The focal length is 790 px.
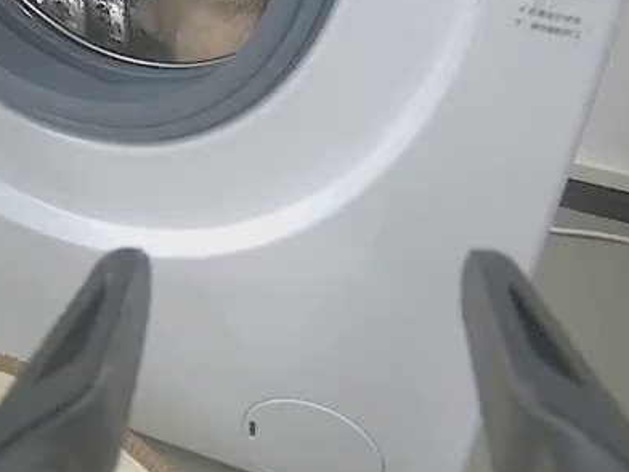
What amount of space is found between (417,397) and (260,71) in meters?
0.24

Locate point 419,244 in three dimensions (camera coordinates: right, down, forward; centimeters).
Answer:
(6.0, 0.5, 45.3)

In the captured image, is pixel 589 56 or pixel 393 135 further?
pixel 393 135

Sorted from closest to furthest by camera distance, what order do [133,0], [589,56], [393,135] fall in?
[589,56] → [393,135] → [133,0]

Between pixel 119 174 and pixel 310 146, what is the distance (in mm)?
142

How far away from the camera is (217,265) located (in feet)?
1.69

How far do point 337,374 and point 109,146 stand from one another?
0.711ft

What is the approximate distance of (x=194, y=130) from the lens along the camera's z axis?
48.3cm

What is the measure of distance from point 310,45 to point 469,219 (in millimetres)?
128

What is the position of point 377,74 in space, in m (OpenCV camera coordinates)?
(0.033, -0.086, 0.419)

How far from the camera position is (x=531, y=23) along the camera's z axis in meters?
0.36

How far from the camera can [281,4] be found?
0.41m

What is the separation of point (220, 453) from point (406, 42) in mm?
387

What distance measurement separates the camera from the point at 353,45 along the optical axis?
0.42 m

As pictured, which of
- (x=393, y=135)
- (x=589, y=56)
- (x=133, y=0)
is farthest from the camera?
(x=133, y=0)

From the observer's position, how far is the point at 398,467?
58.1cm

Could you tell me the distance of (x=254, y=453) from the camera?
62.9cm

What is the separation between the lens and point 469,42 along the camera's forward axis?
374 millimetres

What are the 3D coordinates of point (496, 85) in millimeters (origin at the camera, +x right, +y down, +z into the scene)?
(87, -72, 382)

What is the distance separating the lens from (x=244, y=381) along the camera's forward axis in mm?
579

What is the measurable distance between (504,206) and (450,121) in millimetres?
56
